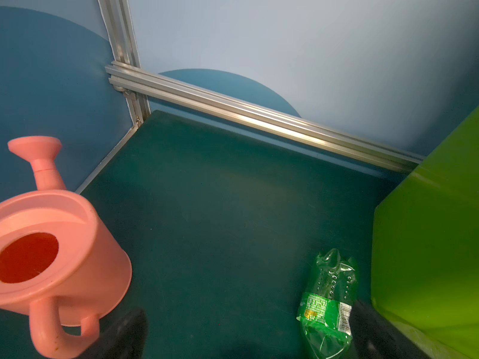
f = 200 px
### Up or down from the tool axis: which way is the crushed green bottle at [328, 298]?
down

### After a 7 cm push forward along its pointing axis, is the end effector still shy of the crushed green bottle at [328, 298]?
yep

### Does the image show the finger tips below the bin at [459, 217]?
yep

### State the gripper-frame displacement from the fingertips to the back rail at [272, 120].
right by 5.8 cm, up by 4.0 cm, forward by 33.6 cm

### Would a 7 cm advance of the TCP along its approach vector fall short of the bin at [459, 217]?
yep

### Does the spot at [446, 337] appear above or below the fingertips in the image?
below

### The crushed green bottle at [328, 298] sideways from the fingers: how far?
right by 11.1 cm

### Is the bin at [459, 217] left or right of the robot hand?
right

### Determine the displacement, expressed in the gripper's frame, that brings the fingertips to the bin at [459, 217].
right by 24.4 cm, down by 3.1 cm, forward by 12.8 cm

